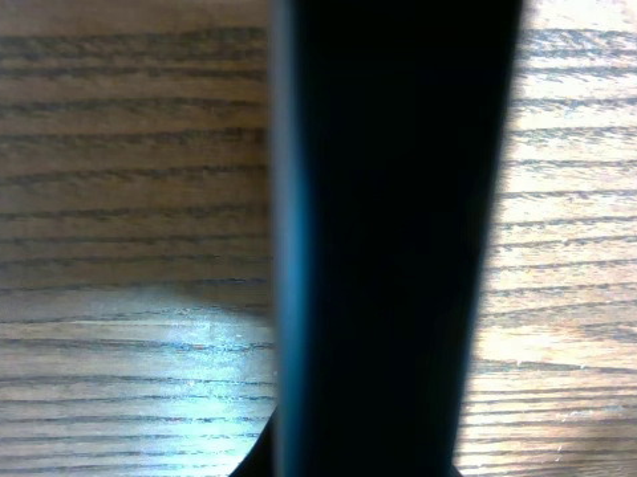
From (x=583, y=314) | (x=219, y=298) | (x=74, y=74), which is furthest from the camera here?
(x=583, y=314)

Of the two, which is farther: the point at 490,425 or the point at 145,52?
the point at 490,425

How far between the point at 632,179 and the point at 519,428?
3.33 inches

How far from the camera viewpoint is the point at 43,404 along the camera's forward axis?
10.0 centimetres

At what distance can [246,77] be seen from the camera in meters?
0.082

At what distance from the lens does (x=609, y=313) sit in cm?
12.5

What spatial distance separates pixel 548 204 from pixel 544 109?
0.079 ft

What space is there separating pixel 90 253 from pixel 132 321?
18 mm

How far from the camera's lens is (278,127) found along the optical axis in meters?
0.084

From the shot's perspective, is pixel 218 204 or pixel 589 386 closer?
pixel 218 204

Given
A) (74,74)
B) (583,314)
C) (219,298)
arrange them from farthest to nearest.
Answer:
(583,314) > (219,298) > (74,74)

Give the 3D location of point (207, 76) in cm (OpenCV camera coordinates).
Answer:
(-2.0, -3.0, 8.0)

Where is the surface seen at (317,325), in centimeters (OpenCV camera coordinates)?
(0.0, 2.0, 10.2)

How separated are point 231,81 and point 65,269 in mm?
51

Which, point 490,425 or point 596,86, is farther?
point 490,425

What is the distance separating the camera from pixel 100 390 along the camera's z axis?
0.102m

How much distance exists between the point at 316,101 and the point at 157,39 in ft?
0.098

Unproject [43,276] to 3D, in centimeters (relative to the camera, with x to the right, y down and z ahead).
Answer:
(-5.6, 0.8, 8.9)

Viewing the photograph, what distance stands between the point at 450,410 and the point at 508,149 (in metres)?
0.077

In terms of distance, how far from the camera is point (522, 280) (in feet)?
0.372

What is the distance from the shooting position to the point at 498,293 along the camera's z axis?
4.48 inches

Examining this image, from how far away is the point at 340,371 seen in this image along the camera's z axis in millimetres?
107

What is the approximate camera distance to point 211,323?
0.100m
